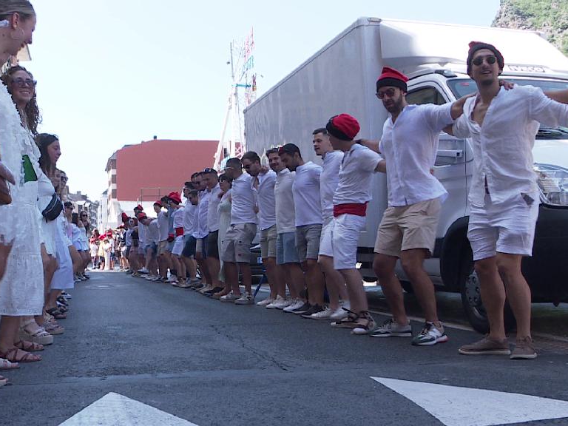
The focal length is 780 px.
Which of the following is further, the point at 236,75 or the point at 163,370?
the point at 236,75

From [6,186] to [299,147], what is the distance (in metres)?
7.55

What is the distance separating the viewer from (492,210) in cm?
511

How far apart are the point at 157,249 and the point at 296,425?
18.7m

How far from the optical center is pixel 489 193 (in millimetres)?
5119

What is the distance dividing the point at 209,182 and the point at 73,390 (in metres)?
9.76

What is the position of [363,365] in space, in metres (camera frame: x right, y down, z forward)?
(0.48, 0.93, 4.78)

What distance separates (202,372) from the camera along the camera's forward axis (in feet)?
14.9

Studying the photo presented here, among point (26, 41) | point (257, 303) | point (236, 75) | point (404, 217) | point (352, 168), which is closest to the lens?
point (26, 41)

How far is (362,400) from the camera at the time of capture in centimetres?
341

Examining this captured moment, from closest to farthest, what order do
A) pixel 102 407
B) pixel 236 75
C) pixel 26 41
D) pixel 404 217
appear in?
pixel 102 407 → pixel 26 41 → pixel 404 217 → pixel 236 75

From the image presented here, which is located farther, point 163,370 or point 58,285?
point 58,285

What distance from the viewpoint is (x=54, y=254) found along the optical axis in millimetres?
7157

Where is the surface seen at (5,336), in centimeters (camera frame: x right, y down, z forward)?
(-181, 81, 503)

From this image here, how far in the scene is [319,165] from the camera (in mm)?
9830

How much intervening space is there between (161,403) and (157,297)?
930 centimetres

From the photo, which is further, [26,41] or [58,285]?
[58,285]

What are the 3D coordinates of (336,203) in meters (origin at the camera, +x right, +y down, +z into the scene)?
(0.49, -0.09, 7.44)

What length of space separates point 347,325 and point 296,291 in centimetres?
221

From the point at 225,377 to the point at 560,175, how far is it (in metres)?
2.94

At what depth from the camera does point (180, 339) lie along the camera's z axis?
641 centimetres

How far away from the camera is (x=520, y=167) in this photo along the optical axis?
16.5ft

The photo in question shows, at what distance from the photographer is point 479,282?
5.39m
